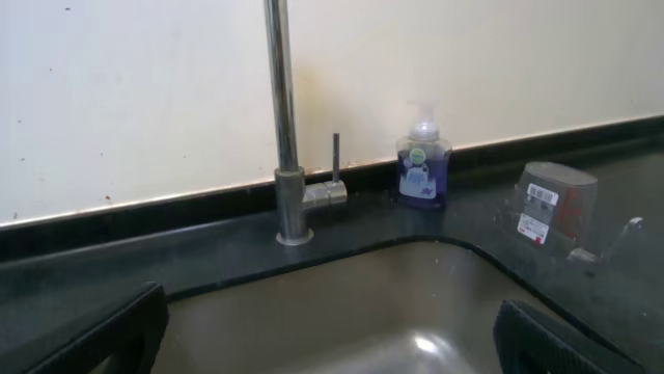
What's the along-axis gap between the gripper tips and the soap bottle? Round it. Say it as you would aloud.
thirty-eight centimetres

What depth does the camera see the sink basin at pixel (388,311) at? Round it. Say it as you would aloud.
forty-five centimetres

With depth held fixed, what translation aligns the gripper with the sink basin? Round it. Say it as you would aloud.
right: seven centimetres and down: twenty-eight centimetres

